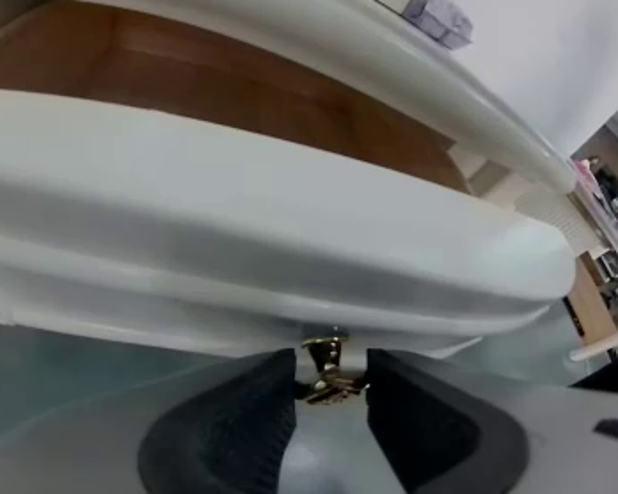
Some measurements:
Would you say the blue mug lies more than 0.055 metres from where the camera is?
blue mug not found

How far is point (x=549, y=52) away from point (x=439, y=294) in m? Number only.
0.93

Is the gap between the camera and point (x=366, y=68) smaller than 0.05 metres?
no

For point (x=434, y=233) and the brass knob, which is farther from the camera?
brass knob

